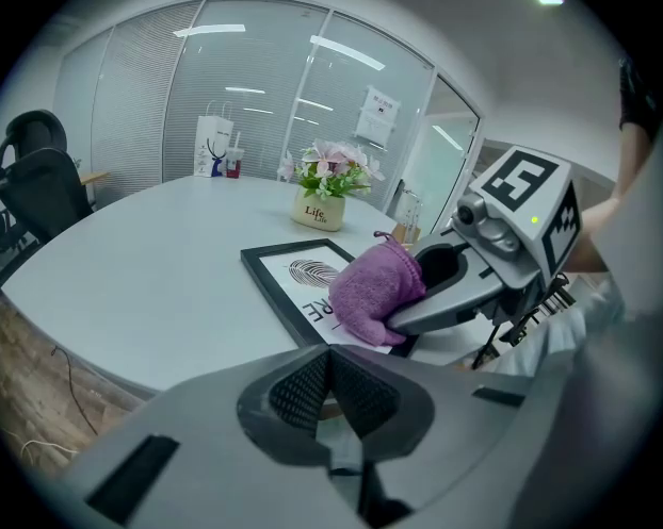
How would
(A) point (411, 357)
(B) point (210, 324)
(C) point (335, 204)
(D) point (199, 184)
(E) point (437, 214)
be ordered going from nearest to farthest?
1. (B) point (210, 324)
2. (A) point (411, 357)
3. (C) point (335, 204)
4. (D) point (199, 184)
5. (E) point (437, 214)

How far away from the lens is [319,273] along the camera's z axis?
0.205 metres

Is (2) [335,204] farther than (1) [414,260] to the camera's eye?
Yes

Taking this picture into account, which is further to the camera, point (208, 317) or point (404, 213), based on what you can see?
point (404, 213)

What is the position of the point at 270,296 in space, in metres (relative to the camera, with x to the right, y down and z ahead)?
(-0.057, 0.030, 0.143)

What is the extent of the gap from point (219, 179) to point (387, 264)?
821 millimetres

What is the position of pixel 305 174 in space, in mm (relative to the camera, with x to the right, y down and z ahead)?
(-47, -164, 264)

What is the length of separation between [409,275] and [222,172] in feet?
3.151

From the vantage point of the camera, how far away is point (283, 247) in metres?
0.224

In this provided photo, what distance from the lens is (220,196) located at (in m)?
0.386

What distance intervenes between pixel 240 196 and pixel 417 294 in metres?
0.517

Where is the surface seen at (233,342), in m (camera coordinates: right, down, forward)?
(-0.076, 0.061, 0.107)

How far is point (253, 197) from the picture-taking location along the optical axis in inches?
17.67

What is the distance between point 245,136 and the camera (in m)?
0.995

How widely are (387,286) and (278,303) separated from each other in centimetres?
9.6

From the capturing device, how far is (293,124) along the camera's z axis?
3.371 feet

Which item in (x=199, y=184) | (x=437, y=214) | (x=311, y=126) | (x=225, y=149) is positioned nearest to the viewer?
(x=199, y=184)

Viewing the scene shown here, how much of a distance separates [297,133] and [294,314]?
1482 millimetres

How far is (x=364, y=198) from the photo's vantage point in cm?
151.7

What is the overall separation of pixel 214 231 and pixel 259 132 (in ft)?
4.366

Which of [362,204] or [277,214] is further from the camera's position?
[362,204]

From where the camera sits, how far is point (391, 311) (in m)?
0.136

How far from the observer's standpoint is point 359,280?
0.408 ft
